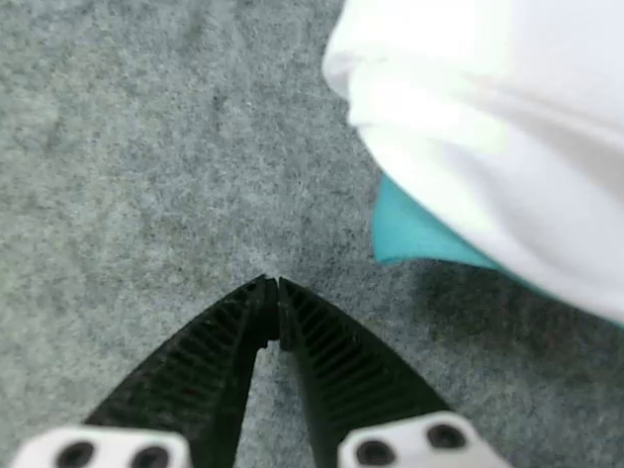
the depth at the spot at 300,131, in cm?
13.6 cm
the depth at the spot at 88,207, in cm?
13.4 cm
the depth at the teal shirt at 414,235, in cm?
7.5 cm
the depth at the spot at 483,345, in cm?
13.8 cm
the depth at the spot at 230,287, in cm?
13.6 cm
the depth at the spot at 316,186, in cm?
13.7 cm
